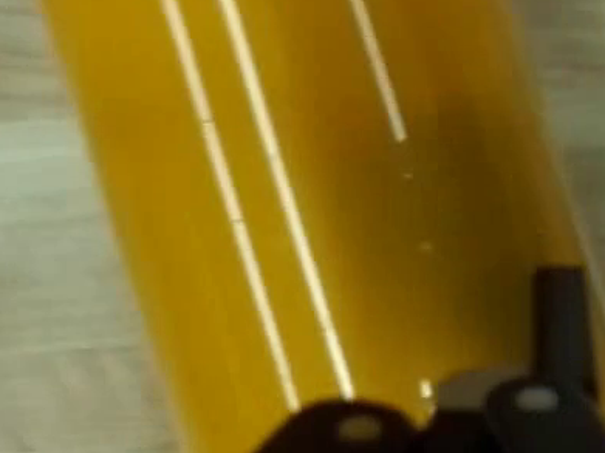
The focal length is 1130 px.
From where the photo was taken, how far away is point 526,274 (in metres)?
0.170

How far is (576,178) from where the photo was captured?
22.6 cm

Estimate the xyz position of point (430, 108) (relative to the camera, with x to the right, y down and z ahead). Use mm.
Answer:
(18, -17, 162)

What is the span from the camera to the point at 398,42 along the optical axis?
0.159m

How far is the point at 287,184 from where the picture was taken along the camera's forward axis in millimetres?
161

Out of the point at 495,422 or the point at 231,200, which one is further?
the point at 231,200

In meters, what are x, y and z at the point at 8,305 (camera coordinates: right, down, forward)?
(-0.060, 0.016, 0.255)

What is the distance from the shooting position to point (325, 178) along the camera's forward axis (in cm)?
16.0

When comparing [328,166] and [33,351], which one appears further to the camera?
[33,351]

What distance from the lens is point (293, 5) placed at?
15.5cm

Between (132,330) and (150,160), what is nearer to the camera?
(150,160)

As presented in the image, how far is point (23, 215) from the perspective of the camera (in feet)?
0.803

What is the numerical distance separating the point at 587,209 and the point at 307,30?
9.6 centimetres

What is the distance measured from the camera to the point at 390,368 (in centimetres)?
16.5

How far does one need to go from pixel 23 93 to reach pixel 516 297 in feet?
0.364

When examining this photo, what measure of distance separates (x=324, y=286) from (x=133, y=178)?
3.3 cm

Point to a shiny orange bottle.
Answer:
(321, 133)
